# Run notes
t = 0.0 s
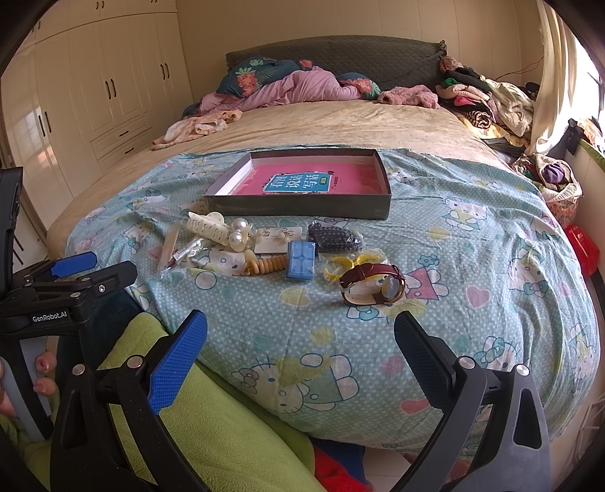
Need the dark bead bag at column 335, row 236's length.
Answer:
7.0 cm
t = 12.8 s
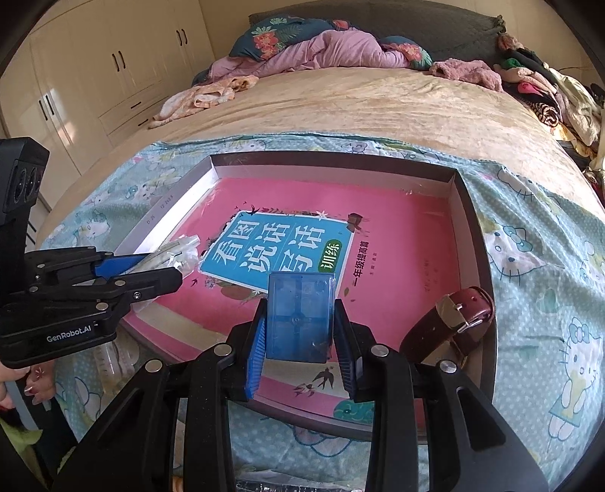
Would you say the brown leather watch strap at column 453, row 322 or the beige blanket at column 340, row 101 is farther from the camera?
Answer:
The beige blanket
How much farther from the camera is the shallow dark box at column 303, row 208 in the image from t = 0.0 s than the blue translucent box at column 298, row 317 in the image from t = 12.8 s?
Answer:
24.6 cm
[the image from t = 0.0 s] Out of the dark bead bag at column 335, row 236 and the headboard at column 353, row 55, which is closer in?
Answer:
The dark bead bag
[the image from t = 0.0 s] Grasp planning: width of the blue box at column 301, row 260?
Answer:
3.2 cm
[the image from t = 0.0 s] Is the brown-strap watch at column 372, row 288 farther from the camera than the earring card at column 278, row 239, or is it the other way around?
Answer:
The earring card
